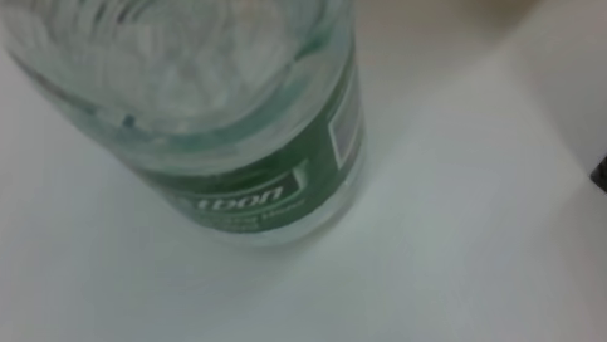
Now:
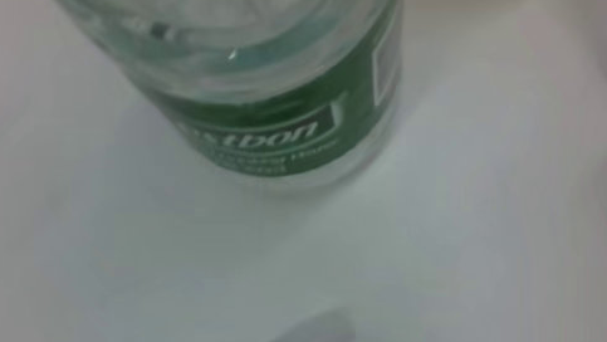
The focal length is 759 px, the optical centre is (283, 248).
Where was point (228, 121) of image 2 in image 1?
[199, 189]
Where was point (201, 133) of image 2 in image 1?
[178, 199]
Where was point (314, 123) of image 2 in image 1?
[280, 188]
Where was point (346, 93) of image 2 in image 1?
[306, 161]
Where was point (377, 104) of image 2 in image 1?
[340, 166]
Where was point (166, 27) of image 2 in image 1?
[134, 118]
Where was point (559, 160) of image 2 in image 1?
[517, 210]
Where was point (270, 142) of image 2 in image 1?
[241, 205]
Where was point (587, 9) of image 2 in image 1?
[538, 69]
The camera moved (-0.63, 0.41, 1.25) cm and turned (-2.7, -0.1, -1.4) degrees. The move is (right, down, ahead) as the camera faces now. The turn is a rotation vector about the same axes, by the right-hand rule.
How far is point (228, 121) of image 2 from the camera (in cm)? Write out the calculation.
Same point in image 1: (199, 189)
Lens distortion: small
Without the rotation = (199, 189) rotated by (2.7, 0.1, 1.4) degrees = (202, 151)
Disparity in y = 151 - 121 = 30 px
Pixels from centre = 151 - 248 = -97 px
Depth = (focal length * move down - pixels from centre * move ahead) / disparity = (759 * 0.41 - (-97) * 1.25) / 30 = (311.19 - (-121.25)) / 30 = 432.44 / 30 = 14.4 cm
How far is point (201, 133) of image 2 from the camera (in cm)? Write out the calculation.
Same point in image 1: (178, 199)
Lens distortion: small
Without the rotation = (178, 199) rotated by (2.7, 0.1, 1.4) degrees = (181, 160)
Disparity in y = 160 - 133 = 27 px
Pixels from centre = 160 - 248 = -88 px
Depth = (focal length * move down - pixels from centre * move ahead) / disparity = (759 * 0.41 - (-88) * 1.25) / 27 = (311.19 - (-110)) / 27 = 421.19 / 27 = 15.6 cm
